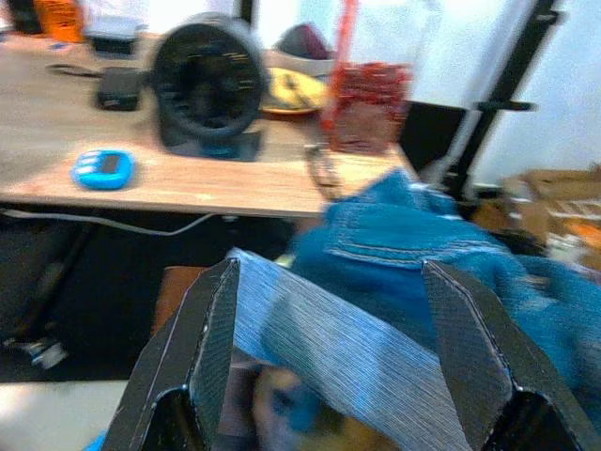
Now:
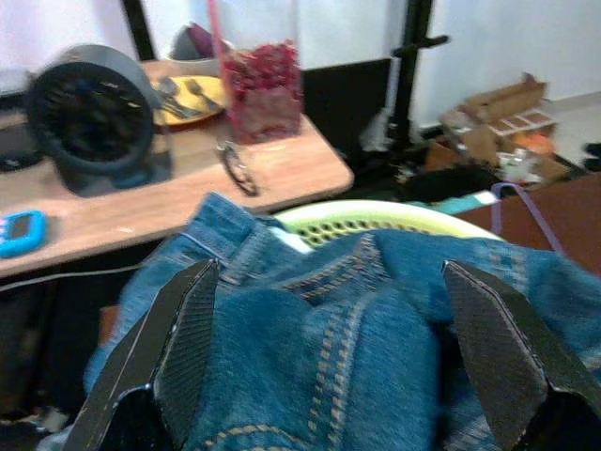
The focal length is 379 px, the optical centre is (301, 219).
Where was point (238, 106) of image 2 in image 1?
[338, 112]
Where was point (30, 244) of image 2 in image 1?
[115, 183]
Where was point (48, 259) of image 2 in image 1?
[126, 203]
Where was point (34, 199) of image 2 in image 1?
[126, 142]
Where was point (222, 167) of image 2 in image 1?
[304, 165]
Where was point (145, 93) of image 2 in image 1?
[260, 73]
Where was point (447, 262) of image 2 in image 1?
on the gripper
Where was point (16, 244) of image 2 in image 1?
[103, 179]
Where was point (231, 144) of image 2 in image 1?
[321, 145]
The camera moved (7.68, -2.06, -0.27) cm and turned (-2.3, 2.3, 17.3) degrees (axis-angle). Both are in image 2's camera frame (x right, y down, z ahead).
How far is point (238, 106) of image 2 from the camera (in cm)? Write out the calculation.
Same point in image 1: (338, 112)
Lens distortion: small
Corrected for the turn = (338, 112) rotated by (2.3, -2.3, -17.3) degrees = (287, 92)
Shift in x = 287 − 238 = 49 px
Pixels from centre = 287 − 301 = -14 px
Depth = (focal length × move right − pixels from centre × move ahead) / shift = (379 × 7.68 − (-14) × (-0.27)) / 49 = (2910.72 − 3.78) / 49 = 2906.94 / 49 = 59.3 cm
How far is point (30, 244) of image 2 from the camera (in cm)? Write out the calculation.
Same point in image 1: (115, 183)
Lens distortion: small
Corrected for the turn = (115, 183) rotated by (2.3, -2.3, -17.3) degrees = (91, 228)
Shift in x = 91 − 30 = 61 px
Pixels from centre = 91 − 301 = -210 px
Depth = (focal length × move right − pixels from centre × move ahead) / shift = (379 × 7.68 − (-210) × (-0.27)) / 61 = (2910.72 − 56.7) / 61 = 2854.02 / 61 = 46.8 cm
